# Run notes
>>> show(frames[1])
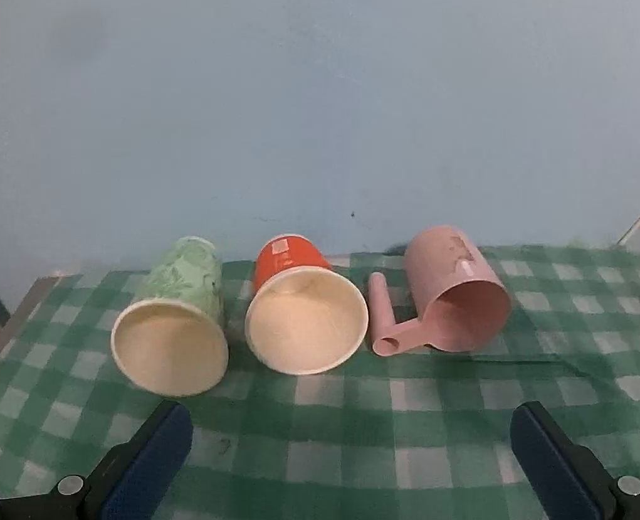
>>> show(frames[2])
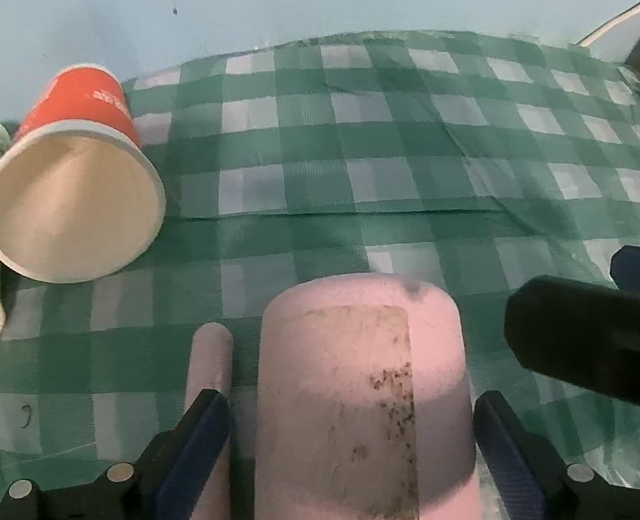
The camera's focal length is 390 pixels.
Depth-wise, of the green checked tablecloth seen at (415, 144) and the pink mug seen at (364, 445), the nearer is the pink mug.
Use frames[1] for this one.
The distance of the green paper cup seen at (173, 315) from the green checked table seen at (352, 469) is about 17 cm.
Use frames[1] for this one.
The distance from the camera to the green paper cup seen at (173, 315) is 27 cm.
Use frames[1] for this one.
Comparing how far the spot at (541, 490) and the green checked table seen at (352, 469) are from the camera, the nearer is the spot at (541, 490).
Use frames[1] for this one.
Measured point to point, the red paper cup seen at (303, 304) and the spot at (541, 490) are 25 cm apart.
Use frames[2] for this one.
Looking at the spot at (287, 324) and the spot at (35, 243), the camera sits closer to the spot at (287, 324).
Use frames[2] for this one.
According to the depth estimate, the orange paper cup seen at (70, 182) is 17 cm from the camera.
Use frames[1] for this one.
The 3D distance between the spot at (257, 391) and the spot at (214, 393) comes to 3 cm.
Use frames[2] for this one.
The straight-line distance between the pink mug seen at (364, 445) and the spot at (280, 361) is 3 cm.
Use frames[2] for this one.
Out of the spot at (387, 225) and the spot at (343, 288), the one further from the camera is the spot at (387, 225).
